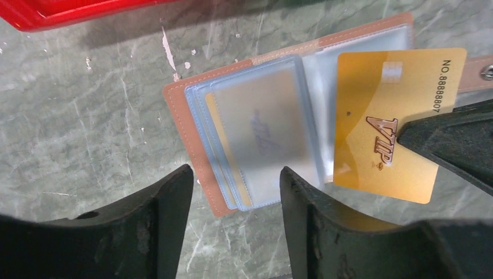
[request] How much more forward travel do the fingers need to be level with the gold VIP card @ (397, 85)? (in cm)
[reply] ~2.1 centimetres
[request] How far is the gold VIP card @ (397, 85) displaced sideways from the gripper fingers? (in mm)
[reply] 83 millimetres right
